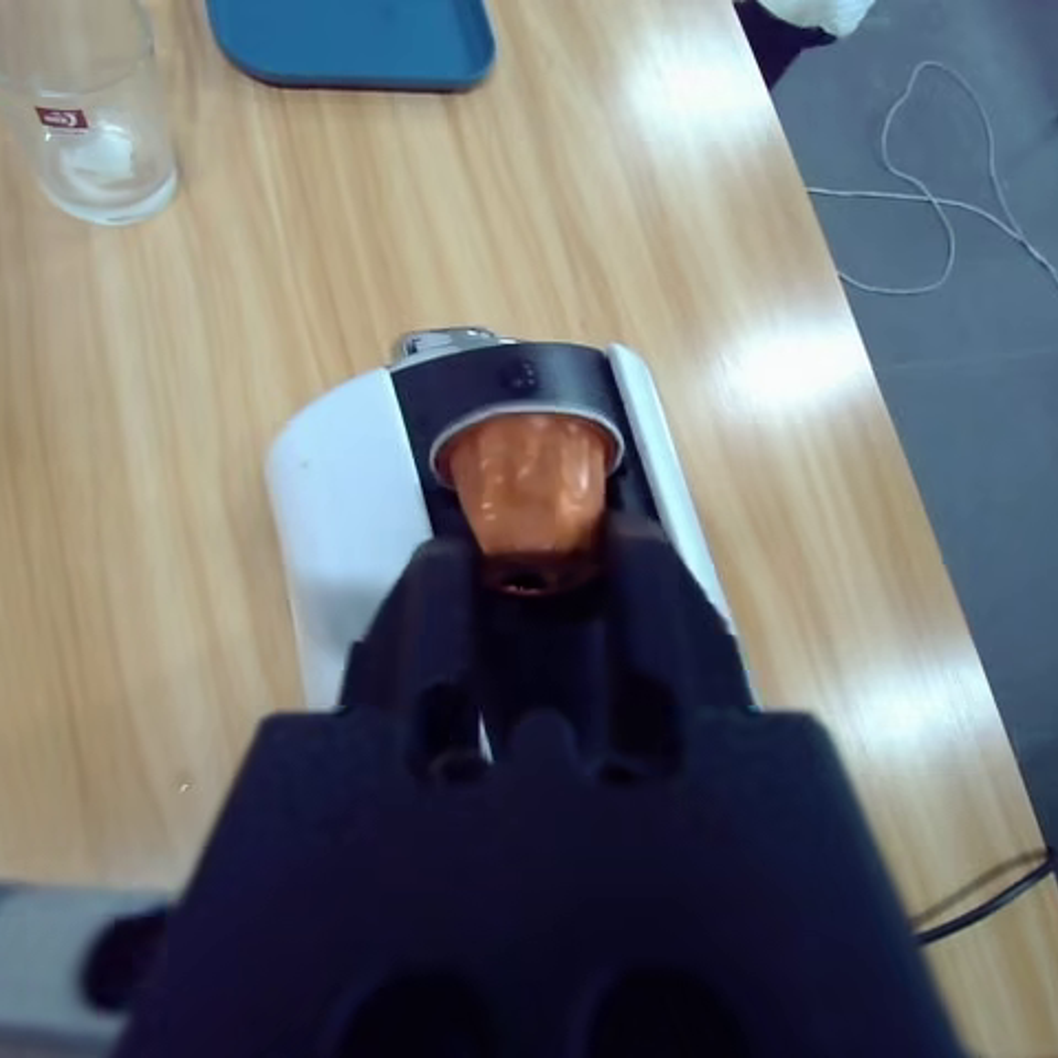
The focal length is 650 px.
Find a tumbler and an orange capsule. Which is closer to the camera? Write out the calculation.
Tumbler: at (76, 100), depth ≈ 25.7 cm
Orange capsule: at (521, 497), depth ≈ 10.9 cm
Compare the depths: 10.9 < 25.7
Closer to the camera: orange capsule
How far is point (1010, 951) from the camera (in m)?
0.400
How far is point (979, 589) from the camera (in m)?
1.467
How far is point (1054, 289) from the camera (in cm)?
179.0
